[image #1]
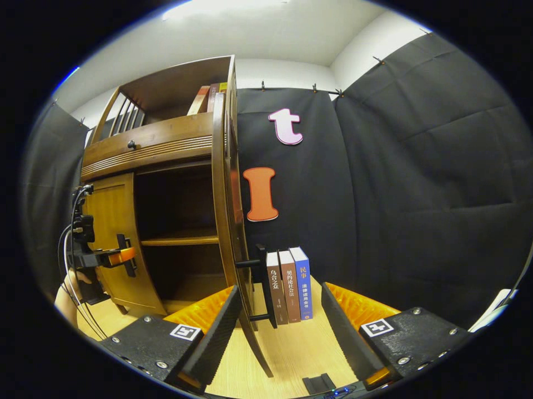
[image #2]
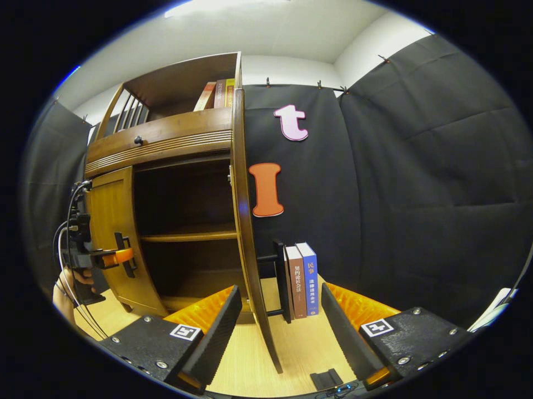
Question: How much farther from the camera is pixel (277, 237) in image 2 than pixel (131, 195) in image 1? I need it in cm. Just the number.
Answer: 66.3

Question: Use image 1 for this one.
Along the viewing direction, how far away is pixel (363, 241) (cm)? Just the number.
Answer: 98.9

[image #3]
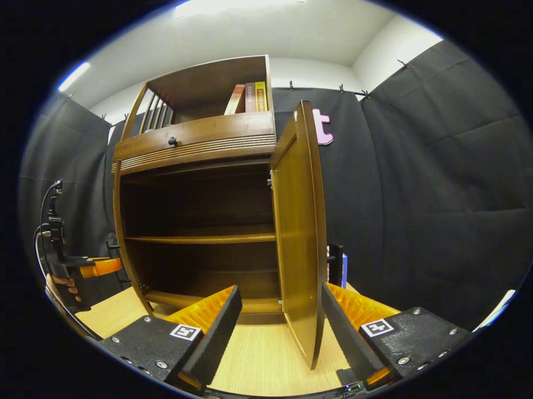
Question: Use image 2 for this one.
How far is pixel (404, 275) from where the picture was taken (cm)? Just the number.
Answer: 65.4

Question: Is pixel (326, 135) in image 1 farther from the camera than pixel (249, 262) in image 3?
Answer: yes

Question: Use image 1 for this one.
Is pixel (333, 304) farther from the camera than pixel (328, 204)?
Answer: no

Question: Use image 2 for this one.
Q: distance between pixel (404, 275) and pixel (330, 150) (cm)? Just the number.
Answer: 96.4

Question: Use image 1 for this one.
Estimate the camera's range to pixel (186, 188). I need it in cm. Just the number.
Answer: 74.6

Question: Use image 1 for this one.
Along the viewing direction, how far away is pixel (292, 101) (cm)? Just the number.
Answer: 111.2

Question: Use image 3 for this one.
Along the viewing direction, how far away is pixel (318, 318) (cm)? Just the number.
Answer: 15.9

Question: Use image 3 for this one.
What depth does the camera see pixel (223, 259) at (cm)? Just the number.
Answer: 83.0

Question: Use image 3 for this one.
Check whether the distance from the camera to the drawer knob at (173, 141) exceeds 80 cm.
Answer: no

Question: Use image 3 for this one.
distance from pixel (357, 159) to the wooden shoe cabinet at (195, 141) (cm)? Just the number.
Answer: 97.8

